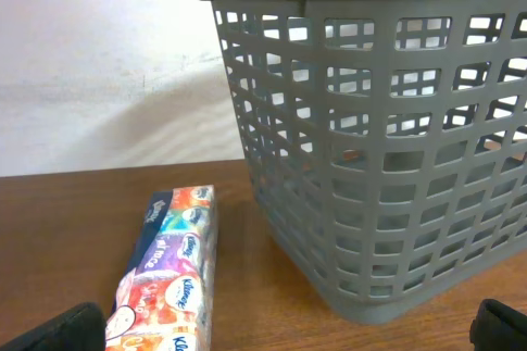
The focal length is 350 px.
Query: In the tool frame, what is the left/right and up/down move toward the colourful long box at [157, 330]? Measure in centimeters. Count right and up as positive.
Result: (-9.6, -11.1)
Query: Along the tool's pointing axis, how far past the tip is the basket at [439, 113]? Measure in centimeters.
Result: 12.3
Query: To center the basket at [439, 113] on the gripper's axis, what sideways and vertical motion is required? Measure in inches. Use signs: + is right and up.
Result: (+3.0, +1.1)
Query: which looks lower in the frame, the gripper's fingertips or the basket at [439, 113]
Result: the gripper's fingertips
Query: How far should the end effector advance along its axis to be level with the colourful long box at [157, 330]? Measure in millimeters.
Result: 100
